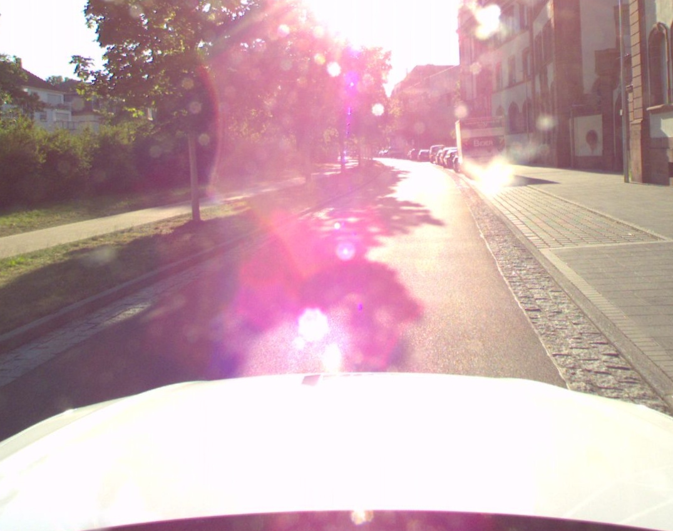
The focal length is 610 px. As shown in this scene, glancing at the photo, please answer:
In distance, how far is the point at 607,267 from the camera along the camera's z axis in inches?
290

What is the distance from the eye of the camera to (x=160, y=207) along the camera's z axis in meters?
17.4

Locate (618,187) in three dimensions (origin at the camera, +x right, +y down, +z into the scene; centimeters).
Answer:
(865, -238, 1843)

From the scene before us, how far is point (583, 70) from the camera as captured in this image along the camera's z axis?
3393 cm

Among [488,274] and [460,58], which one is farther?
[460,58]

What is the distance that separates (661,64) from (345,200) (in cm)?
1108

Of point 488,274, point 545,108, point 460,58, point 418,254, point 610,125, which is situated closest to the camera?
point 488,274

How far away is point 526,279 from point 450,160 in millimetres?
40617

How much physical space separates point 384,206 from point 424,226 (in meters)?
4.95

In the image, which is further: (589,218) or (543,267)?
(589,218)

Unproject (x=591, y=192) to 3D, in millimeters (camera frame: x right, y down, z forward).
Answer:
(7241, -2038, 17068)

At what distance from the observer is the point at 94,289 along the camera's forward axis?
704 centimetres

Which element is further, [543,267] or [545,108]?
[545,108]

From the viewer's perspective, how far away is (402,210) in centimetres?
1526

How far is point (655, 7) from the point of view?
17.8 metres

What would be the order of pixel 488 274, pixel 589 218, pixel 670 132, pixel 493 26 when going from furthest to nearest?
pixel 493 26 > pixel 670 132 > pixel 589 218 > pixel 488 274

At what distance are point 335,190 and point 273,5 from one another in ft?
42.4

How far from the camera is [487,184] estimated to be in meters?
24.6

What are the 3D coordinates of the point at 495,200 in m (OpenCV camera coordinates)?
(4.56, -1.86, 17.33)

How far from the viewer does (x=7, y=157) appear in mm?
15761

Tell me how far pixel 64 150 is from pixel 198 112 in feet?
30.5

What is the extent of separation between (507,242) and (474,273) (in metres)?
2.72

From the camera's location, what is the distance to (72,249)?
9.86 metres
